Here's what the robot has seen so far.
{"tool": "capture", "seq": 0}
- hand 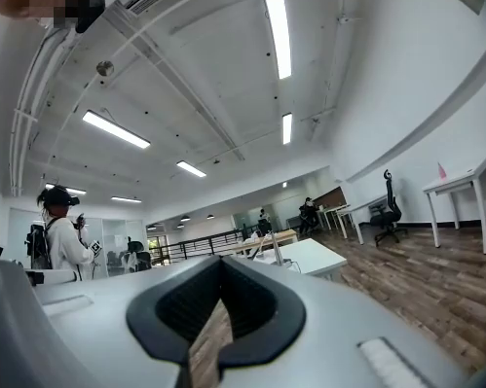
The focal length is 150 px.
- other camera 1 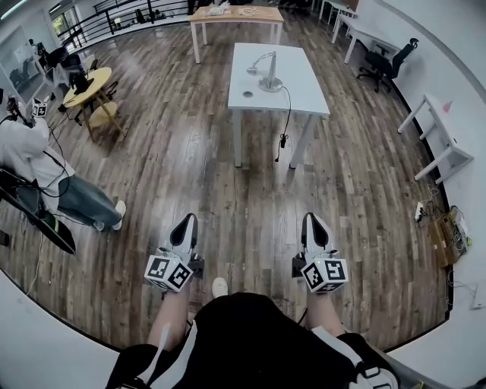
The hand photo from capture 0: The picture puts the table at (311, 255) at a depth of 3 feet.
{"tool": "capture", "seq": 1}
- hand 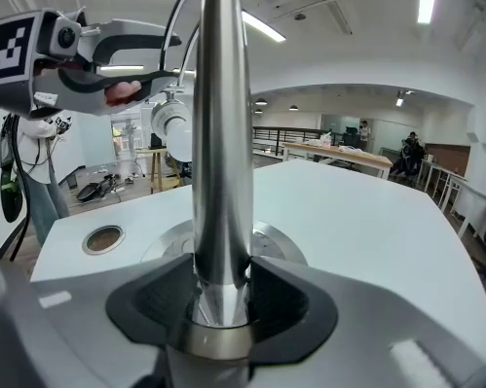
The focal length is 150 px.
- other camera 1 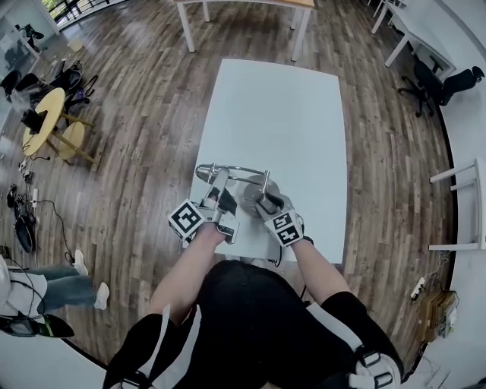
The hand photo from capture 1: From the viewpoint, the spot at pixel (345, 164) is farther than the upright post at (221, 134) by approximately 13 feet.
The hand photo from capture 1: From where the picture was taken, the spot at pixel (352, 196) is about 1 foot away.
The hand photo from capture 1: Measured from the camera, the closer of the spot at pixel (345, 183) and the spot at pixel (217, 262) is the spot at pixel (217, 262).
